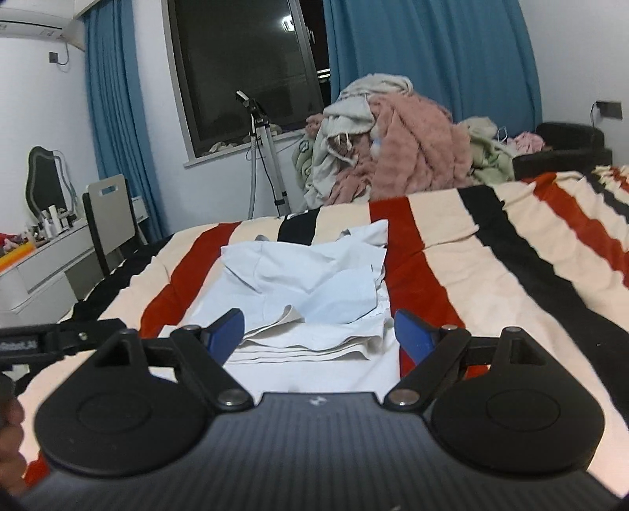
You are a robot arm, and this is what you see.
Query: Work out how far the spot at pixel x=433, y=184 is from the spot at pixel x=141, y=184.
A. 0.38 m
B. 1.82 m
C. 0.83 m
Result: B
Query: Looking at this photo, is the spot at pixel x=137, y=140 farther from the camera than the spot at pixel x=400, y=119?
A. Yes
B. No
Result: A
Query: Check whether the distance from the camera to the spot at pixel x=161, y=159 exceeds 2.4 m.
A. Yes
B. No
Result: B
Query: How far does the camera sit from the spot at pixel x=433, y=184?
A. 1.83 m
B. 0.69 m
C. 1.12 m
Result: C
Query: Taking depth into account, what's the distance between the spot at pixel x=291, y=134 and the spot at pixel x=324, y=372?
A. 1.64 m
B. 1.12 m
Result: A
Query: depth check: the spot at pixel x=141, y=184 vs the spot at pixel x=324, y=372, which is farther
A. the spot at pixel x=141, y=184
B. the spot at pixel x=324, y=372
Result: A
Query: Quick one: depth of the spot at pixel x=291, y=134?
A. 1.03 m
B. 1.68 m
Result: B
